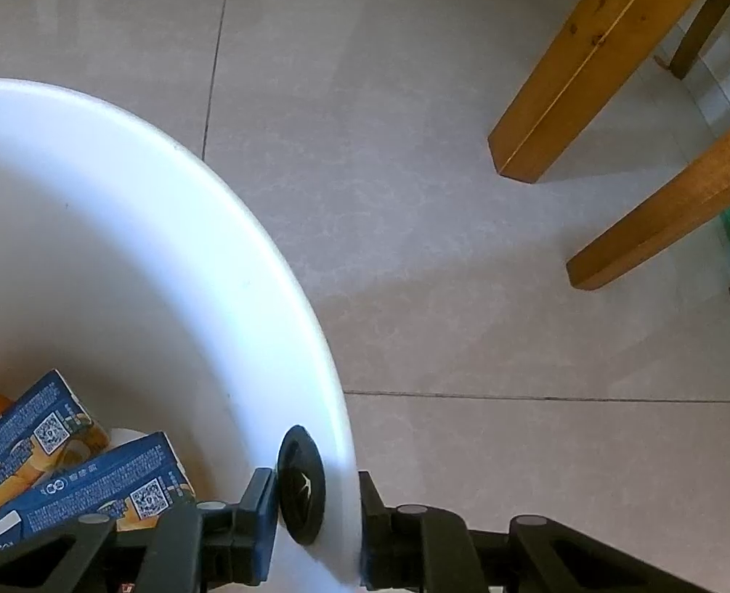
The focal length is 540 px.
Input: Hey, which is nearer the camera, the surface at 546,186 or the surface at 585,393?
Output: surface at 585,393
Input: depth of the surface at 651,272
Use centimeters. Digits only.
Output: 62.1
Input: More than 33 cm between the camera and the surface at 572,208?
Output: yes
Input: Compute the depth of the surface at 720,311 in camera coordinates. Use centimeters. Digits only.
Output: 65.0
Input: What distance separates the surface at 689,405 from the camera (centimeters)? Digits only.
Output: 55.5
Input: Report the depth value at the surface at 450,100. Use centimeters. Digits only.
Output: 63.6
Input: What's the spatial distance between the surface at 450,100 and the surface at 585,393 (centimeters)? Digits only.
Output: 37.8
